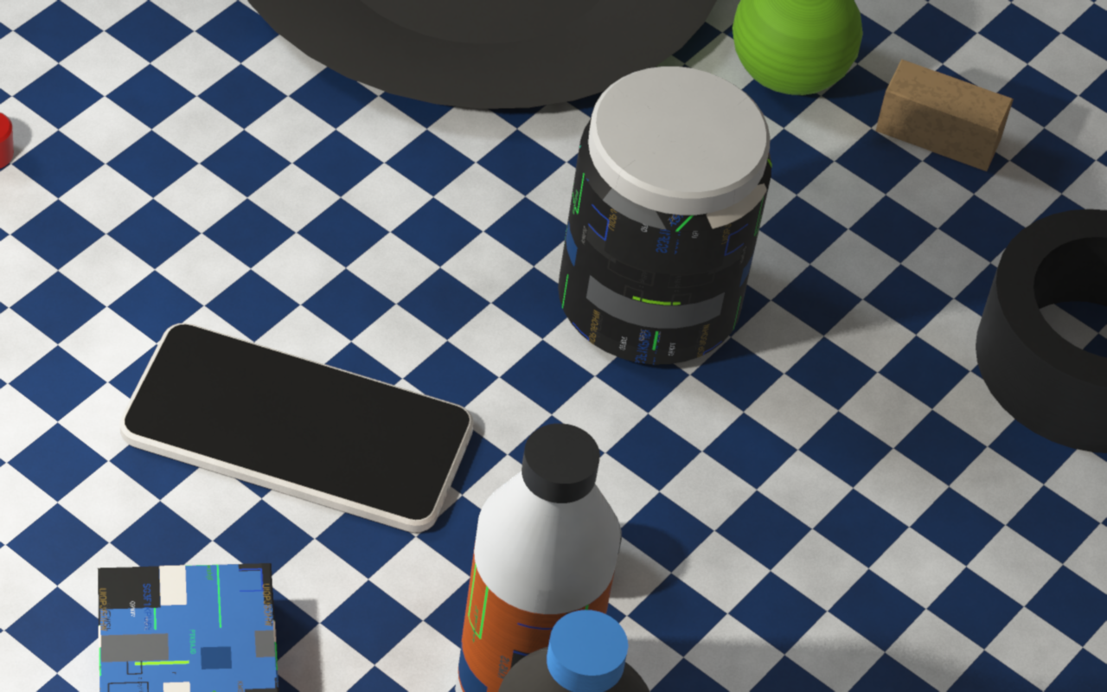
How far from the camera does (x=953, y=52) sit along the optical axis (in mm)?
1658

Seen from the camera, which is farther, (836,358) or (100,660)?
(836,358)

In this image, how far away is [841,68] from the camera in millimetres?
1598

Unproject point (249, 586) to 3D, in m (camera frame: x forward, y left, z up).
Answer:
(1.364, 0.131, -0.104)

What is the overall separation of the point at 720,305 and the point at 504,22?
0.780 feet

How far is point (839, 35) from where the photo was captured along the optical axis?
158.7 cm

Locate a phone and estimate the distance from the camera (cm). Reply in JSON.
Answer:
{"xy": [297, 426], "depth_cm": 144.8}

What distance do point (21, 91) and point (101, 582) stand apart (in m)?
0.322

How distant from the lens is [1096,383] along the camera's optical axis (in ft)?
4.791

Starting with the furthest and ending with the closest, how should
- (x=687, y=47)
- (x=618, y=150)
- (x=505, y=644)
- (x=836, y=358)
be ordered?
(x=687, y=47) → (x=836, y=358) → (x=618, y=150) → (x=505, y=644)

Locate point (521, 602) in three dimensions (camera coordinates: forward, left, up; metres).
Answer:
(1.279, 0.013, -0.103)

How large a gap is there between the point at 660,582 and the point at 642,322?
0.127 m

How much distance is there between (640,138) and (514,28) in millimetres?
222

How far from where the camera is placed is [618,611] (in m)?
1.411

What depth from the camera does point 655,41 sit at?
5.317 feet

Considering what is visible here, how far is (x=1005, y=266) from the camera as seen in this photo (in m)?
1.501

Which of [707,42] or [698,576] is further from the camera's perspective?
[707,42]

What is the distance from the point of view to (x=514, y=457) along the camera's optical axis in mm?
1460

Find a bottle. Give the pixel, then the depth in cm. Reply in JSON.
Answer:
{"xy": [537, 555], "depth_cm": 126.3}
